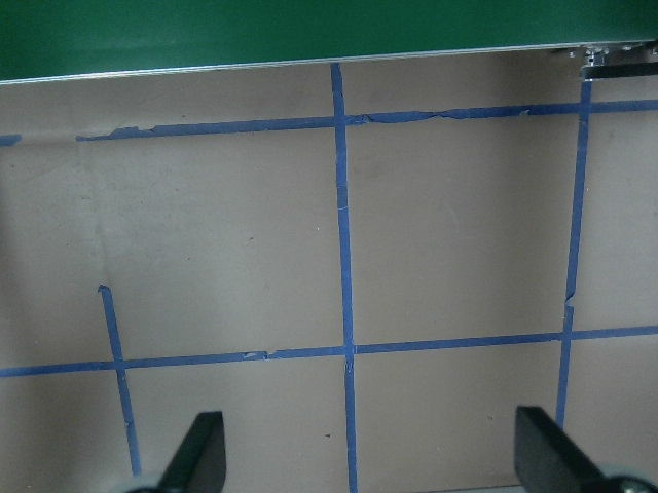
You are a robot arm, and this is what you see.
<question>Depth estimate for pixel [224, 218], please.</question>
<answer>~47.6 cm.</answer>
<question>Depth reading at pixel [586, 253]?</question>
<answer>~49.8 cm.</answer>
<question>Distance of pixel [461, 392] from the lens?</question>
<answer>~53.3 cm.</answer>
<question>If you measured straight from pixel [569, 406] to pixel [224, 218] with a ruler, what would you get?</question>
<answer>~43.6 cm.</answer>
<question>Depth reading at pixel [34, 127]?</question>
<answer>~44.8 cm.</answer>
<question>Say the depth of pixel [569, 406].</question>
<answer>~54.2 cm.</answer>
<question>distance camera pixel [433, 477]</question>
<answer>~55.9 cm.</answer>
<question>Tell me the distance between the camera and pixel [231, 250].</question>
<answer>~48.4 cm.</answer>
